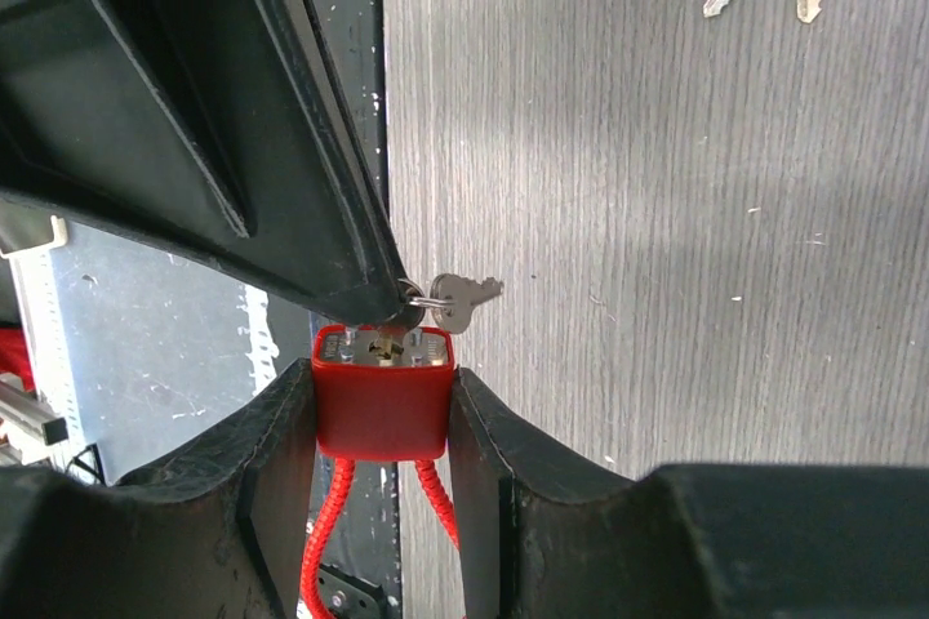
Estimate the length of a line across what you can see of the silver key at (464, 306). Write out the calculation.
True span ≈ 1.3 cm
Edge pixels: (462, 331), (467, 279)
Apparent span = √((467 − 462)² + (331 − 279)²) = 52 px
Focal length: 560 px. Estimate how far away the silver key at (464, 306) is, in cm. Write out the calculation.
Depth = focal length × true span ÷ apparent span = 560 × 1.3 ÷ 52 = 14.0 cm
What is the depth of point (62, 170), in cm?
9.6
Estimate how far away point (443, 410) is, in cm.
13.2
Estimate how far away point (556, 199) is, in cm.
25.5
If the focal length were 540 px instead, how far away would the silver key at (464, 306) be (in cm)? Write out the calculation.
Depth = focal length × true span ÷ apparent span = 540 × 1.3 ÷ 52 = 13.5 cm
